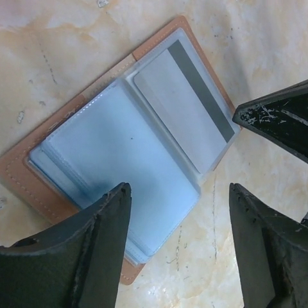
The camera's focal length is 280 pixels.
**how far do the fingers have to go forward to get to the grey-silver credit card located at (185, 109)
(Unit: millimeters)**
70 mm

